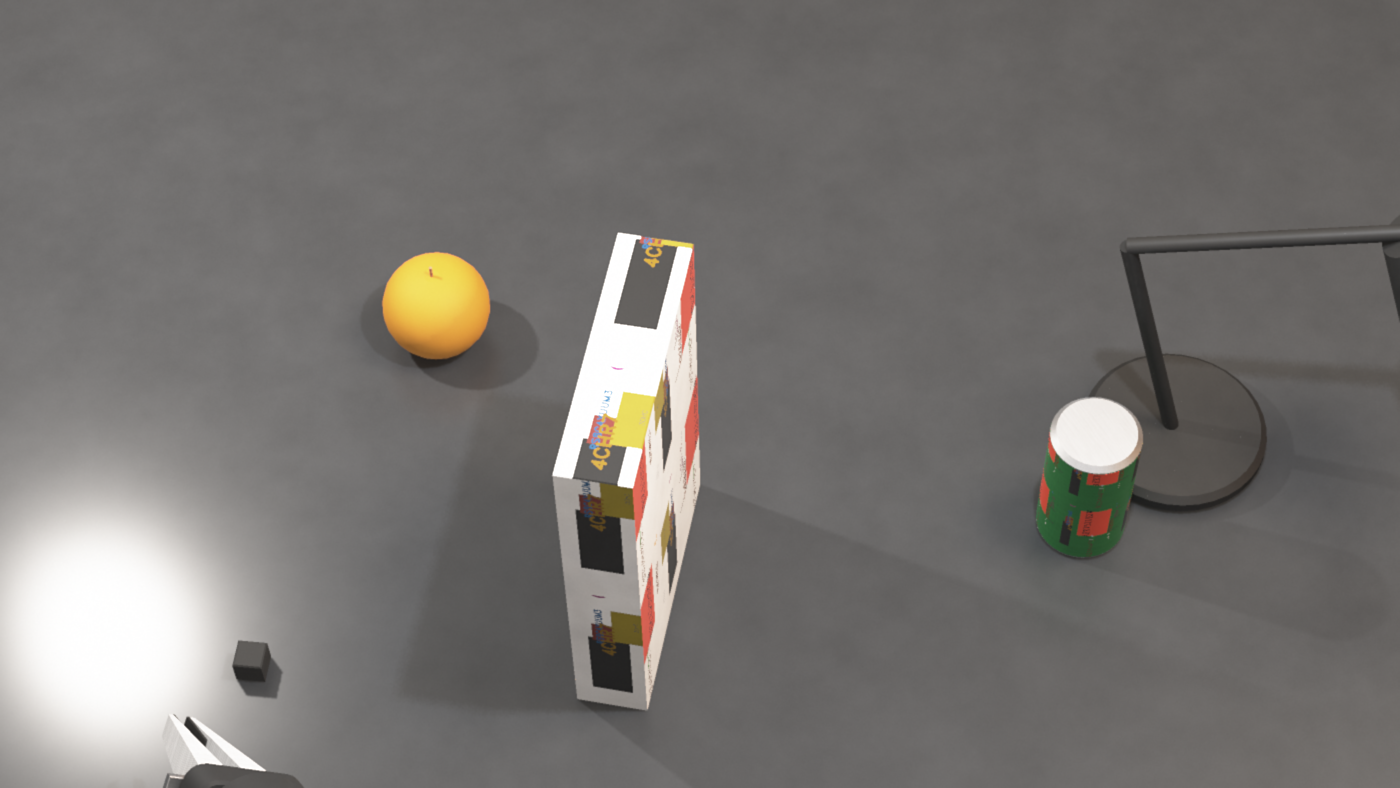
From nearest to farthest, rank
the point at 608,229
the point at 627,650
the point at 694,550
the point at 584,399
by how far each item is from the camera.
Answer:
the point at 584,399 → the point at 627,650 → the point at 694,550 → the point at 608,229

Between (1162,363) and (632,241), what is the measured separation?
434 mm

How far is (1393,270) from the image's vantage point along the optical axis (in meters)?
1.797

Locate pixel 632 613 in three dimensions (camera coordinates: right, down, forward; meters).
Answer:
(-0.046, 0.148, 1.795)

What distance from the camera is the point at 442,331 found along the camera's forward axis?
2.035 m

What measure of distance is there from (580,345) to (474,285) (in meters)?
0.102

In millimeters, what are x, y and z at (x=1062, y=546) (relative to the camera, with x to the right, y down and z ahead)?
(268, 113, 1966)

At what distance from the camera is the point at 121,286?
213.4cm

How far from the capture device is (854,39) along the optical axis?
2274mm

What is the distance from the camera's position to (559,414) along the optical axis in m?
2.056

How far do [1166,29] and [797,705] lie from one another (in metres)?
0.728

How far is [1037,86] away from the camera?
2241 millimetres

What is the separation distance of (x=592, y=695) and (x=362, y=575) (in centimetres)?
20.5

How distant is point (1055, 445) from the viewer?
189.0cm

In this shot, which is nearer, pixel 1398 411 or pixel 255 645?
pixel 255 645

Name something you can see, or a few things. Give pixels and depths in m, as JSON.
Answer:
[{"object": "block", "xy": [251, 661], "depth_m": 1.911}, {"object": "box", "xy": [630, 470], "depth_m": 1.672}]

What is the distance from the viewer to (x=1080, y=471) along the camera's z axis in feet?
6.168
